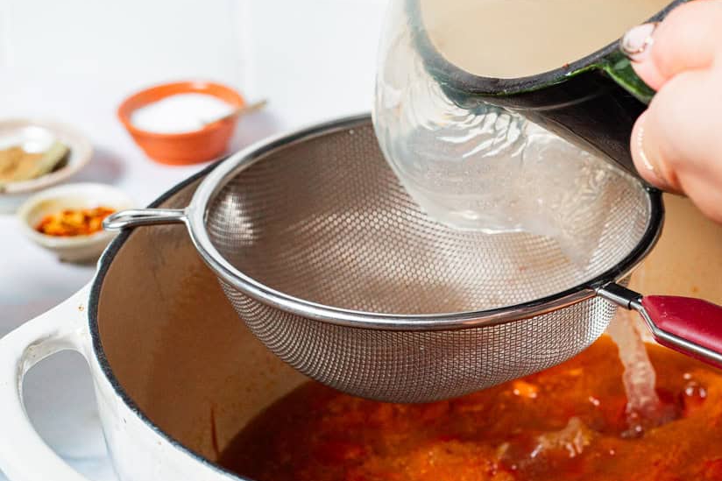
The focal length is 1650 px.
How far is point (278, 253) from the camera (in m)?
0.727
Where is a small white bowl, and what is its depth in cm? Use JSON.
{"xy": [72, 202], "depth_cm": 87.0}
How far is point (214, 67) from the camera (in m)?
0.995
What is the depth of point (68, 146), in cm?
92.6
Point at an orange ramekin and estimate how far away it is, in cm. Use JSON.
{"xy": [182, 140], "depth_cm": 91.1}
